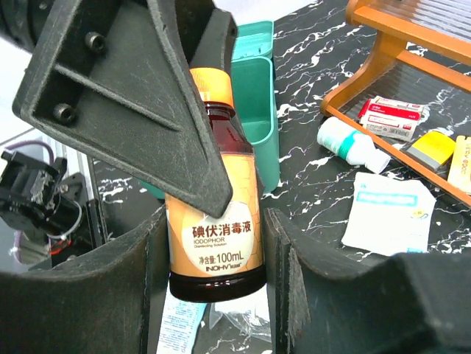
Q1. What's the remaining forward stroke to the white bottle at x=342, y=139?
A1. 21.1 centimeters more.

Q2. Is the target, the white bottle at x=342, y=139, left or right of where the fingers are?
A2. For the white bottle at x=342, y=139, it's right.

